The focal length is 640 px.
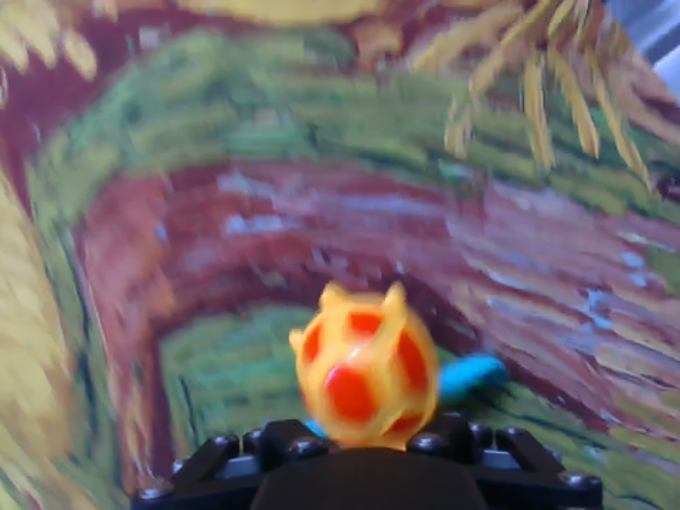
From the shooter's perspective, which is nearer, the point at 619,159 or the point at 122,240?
the point at 619,159

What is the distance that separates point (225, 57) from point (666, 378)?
279mm

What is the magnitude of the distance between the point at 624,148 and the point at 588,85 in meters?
0.04

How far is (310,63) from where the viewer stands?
0.33 meters

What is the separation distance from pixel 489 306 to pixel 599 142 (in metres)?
0.10

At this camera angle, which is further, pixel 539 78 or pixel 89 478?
pixel 89 478

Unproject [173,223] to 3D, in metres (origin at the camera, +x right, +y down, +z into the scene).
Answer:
(-0.087, -0.017, 0.341)

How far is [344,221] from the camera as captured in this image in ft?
1.09

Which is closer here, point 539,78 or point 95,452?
point 539,78

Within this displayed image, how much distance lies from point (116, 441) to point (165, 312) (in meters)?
0.07

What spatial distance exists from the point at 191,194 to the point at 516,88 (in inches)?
6.94

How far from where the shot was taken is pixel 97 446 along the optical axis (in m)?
0.35

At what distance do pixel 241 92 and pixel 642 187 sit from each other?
21.1 centimetres

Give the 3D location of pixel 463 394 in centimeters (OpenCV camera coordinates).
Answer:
(6.4, 7.2, 32.7)

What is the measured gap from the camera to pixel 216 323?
0.34m

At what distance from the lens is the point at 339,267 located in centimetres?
33.3

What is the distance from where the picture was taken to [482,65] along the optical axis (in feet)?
1.06

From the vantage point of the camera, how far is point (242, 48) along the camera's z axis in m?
0.34

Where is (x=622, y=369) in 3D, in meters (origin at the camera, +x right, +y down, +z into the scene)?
(0.143, 0.058, 0.319)

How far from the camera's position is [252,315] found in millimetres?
338

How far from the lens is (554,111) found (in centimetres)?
32.0
